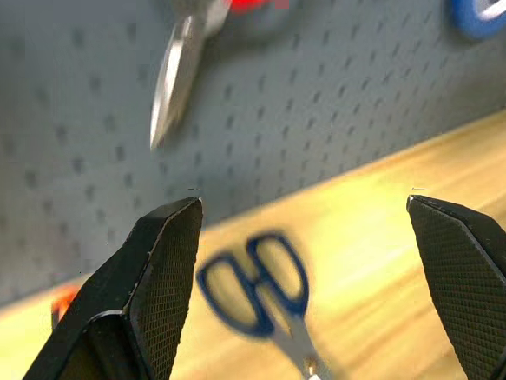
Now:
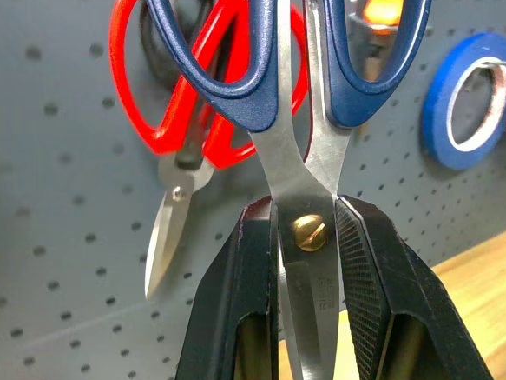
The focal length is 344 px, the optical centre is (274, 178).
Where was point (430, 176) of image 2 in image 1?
[445, 43]
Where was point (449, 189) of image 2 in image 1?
[459, 61]
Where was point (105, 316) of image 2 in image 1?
[115, 163]
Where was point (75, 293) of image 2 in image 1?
[84, 140]
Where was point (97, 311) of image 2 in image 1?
[107, 158]
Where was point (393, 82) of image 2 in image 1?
out of view
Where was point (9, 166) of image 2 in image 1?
out of view
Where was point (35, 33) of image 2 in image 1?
out of view
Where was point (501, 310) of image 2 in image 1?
[481, 180]
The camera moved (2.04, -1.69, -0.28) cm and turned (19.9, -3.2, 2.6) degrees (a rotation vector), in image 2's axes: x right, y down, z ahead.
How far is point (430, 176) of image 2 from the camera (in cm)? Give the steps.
Match in image 1: (445, 43)
Lens distortion: small
Corrected for the turn = (445, 43) rotated by (-19.9, 3.2, -2.6) degrees = (453, 159)
Parallax in x = 453 − 430 = 23 px
Pixels from centre = 453 − 274 = 179 px
Depth = (focal length × move right − pixels from centre × move ahead) ÷ parallax = (344 × 2.04 − 179 × (-0.28)) ÷ 23 = (701.76 − (-50.12)) ÷ 23 = 751.88 ÷ 23 = 32.7 cm
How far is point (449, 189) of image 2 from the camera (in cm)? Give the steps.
Match in image 1: (459, 61)
Lens distortion: small
Corrected for the turn = (459, 61) rotated by (-19.9, 3.2, -2.6) degrees = (470, 175)
Parallax in x = 470 − 449 = 21 px
Pixels from centre = 470 − 274 = 196 px
Depth = (focal length × move right − pixels from centre × move ahead) ÷ parallax = (344 × 2.04 − 196 × (-0.28)) ÷ 21 = (701.76 − (-54.88)) ÷ 21 = 756.64 ÷ 21 = 36.0 cm
